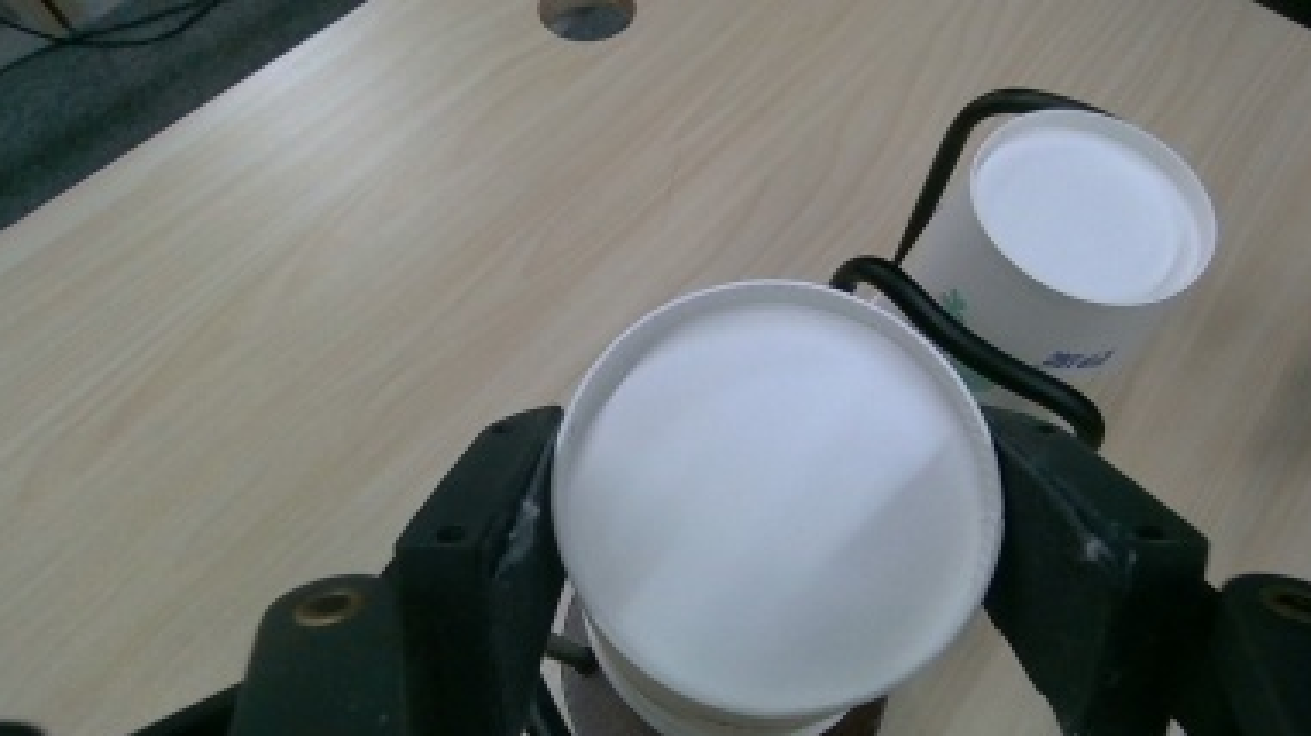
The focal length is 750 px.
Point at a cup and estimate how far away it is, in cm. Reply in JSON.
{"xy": [1068, 239], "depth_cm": 16.0}
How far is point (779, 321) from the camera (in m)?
0.093
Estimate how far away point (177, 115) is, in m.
1.185
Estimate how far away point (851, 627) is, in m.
0.082
